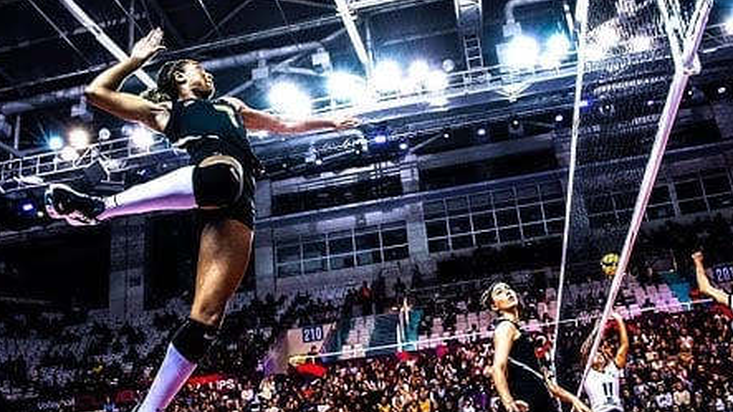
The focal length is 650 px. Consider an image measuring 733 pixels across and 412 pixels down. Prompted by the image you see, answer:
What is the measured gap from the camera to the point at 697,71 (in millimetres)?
4177

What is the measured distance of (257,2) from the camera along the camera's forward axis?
18.8 m

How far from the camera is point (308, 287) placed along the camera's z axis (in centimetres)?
3052

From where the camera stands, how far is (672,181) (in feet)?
94.0

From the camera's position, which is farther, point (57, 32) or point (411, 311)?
point (411, 311)

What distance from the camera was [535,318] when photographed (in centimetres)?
2315

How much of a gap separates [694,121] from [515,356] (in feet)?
88.2

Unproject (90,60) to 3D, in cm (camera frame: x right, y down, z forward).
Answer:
(-876, -462, 2001)

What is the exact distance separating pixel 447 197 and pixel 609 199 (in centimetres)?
1945

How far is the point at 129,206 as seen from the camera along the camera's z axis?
310 cm

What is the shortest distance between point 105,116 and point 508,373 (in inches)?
839

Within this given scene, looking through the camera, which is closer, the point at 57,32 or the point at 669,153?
the point at 57,32

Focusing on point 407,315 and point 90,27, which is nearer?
point 90,27

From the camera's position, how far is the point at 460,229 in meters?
30.2

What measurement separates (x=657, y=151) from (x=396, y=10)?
53.2 feet

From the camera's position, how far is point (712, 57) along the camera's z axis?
19442 millimetres

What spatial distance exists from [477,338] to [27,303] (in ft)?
80.2

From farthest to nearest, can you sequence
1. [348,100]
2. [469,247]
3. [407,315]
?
[469,247]
[407,315]
[348,100]

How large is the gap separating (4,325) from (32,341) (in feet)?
5.33

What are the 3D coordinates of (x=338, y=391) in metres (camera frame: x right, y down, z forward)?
(-0.86, 5.51, 19.55)

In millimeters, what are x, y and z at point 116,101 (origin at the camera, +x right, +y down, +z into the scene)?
(-1327, -554, 3365)

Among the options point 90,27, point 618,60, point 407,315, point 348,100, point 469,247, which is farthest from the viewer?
point 469,247

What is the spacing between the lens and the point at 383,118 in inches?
731
